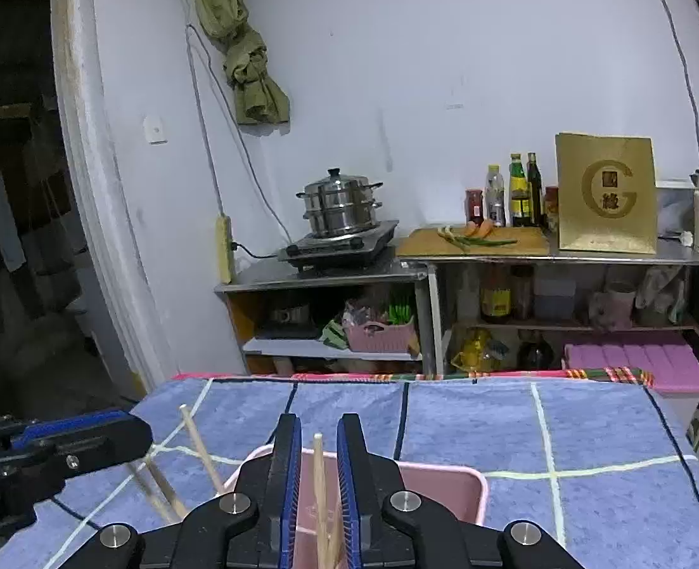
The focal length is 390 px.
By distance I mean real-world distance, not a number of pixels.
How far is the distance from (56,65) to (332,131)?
110.6 cm

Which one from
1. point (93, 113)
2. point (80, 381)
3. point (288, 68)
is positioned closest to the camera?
point (93, 113)

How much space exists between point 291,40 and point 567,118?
1129 mm

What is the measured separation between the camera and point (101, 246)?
1.05 metres

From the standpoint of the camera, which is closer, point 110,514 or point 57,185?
point 110,514

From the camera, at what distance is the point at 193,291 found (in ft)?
4.05

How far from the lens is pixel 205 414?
0.51m

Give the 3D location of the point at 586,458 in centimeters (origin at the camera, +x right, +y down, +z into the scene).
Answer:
(24.8, 16.8, 31.6)

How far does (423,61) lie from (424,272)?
84.9cm

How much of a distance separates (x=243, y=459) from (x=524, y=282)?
46.34 inches

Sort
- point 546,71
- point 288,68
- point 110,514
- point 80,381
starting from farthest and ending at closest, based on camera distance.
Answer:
point 80,381 → point 288,68 → point 546,71 → point 110,514

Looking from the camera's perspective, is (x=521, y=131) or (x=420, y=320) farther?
(x=521, y=131)

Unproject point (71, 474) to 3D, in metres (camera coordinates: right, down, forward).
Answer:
(-0.097, 0.064, 0.099)

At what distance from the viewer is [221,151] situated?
1.36 m

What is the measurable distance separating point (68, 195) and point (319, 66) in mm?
2108

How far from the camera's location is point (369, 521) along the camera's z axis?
0.231 feet

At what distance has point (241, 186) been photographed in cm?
146.3

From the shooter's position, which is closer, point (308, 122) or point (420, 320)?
point (420, 320)

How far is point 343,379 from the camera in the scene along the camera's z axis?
1.824 ft

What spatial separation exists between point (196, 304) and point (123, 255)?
1.030 ft

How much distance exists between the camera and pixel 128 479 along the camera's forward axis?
1.268 ft

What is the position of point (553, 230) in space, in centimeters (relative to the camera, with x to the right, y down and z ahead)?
(66.5, -18.9, 114.1)

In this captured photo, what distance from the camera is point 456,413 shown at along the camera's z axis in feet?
1.41
